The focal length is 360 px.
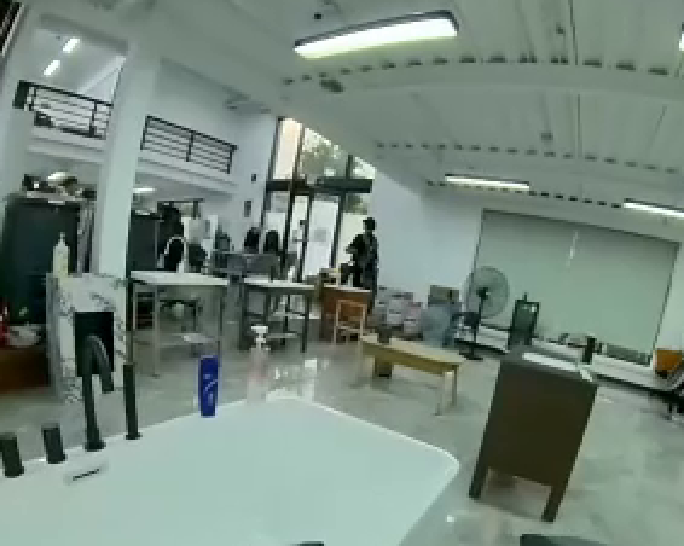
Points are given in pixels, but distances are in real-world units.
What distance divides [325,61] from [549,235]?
408.4 centimetres

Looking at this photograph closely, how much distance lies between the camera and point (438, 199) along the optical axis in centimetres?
604.1

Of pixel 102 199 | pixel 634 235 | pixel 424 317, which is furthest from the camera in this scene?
pixel 424 317

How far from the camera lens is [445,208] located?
19.596ft

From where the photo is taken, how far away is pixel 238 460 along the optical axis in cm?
109.0

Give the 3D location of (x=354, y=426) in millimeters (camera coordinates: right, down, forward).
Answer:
(29, 500, 1130)

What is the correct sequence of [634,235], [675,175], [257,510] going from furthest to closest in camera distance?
[634,235] > [675,175] > [257,510]

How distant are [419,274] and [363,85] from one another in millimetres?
3449

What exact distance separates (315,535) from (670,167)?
4.778 m

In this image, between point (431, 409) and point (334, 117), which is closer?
point (431, 409)

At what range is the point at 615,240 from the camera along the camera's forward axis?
4.782m

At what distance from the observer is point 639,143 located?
3.025 m

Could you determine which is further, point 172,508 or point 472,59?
point 472,59

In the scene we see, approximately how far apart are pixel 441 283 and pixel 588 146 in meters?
3.113

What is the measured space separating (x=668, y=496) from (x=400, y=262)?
17.274 feet

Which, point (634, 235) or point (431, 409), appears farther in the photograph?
point (634, 235)

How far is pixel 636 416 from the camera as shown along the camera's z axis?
3147 mm

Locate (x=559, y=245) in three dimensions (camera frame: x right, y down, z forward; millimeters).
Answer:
(3355, -576, 5191)

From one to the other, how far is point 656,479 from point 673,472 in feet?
1.162

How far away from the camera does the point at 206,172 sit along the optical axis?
7.255 metres

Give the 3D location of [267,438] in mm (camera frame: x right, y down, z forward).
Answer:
(-281, 566, 1200)

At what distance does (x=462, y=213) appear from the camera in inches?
229.78

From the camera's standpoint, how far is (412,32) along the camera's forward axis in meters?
2.200
